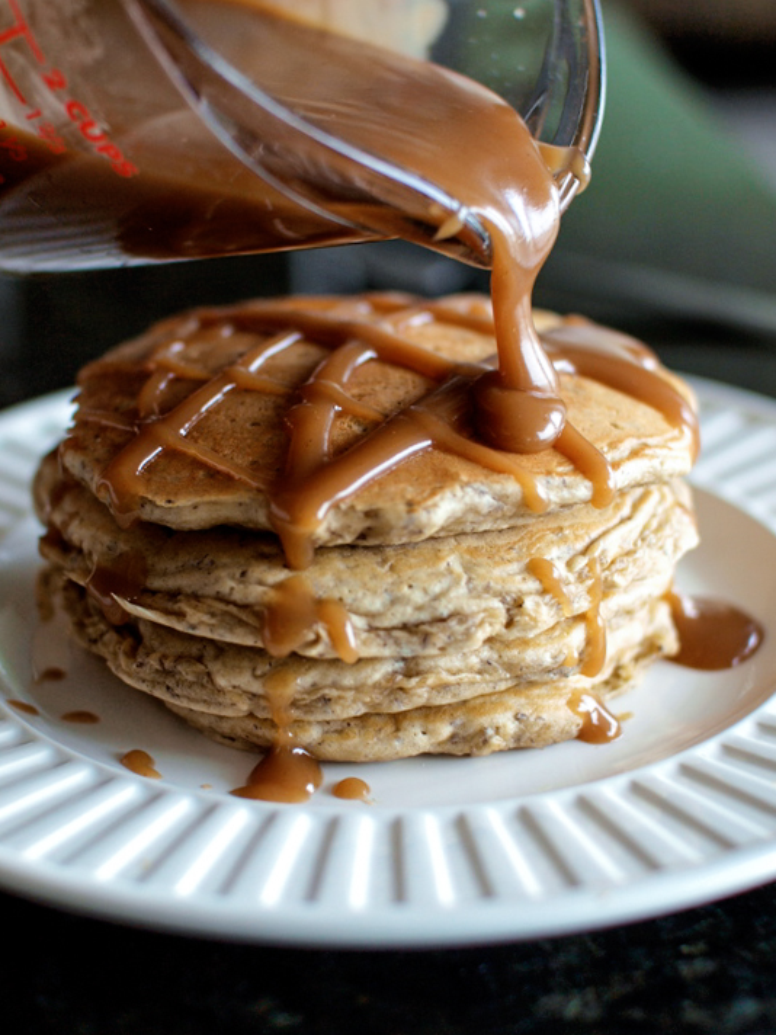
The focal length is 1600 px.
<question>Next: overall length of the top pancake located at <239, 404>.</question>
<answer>116 mm</answer>
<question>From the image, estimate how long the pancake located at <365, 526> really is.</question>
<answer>121 mm</answer>
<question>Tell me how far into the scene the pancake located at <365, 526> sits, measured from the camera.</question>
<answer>277 mm</answer>
